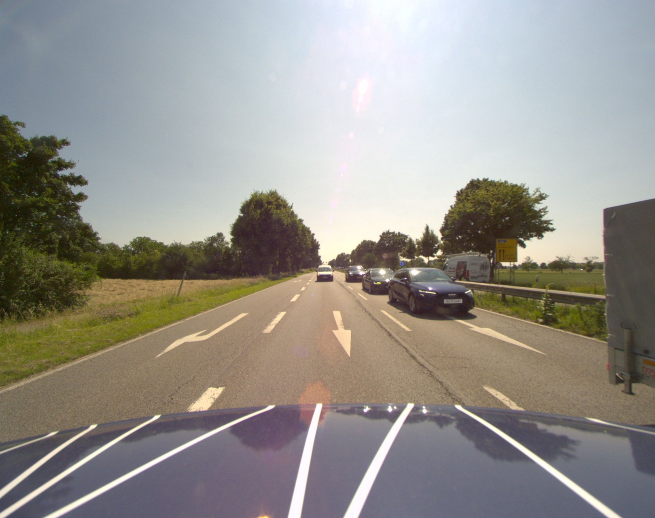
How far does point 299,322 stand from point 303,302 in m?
4.39

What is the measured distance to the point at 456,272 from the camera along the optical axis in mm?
24124

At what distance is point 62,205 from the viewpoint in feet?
54.3

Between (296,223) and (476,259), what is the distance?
80.7 ft

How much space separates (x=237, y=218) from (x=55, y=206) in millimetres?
26007

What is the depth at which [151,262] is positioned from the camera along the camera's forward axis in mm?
59115

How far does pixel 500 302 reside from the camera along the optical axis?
9373 millimetres

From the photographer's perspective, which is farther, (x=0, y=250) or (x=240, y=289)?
(x=240, y=289)

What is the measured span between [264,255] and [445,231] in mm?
25366

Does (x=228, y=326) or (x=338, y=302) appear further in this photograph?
(x=338, y=302)

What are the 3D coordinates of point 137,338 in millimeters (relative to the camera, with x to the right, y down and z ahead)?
(-4597, 1918, 6327)

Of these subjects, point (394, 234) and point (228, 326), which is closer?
point (228, 326)

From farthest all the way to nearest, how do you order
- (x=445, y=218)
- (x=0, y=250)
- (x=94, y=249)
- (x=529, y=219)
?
(x=445, y=218), (x=529, y=219), (x=94, y=249), (x=0, y=250)

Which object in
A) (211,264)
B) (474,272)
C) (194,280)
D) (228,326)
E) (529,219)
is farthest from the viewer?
(211,264)

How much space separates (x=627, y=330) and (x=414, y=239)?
67.1 m

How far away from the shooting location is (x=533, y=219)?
89.5ft

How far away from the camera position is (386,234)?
248ft

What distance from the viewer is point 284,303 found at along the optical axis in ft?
41.0

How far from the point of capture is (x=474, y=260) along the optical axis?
21.9 m

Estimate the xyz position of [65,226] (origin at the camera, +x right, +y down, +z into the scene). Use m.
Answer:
(-15.47, -1.90, 15.54)

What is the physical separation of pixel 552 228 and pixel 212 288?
31.7 metres

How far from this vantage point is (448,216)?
118ft

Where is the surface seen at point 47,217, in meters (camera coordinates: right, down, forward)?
(-17.87, -2.64, 16.82)
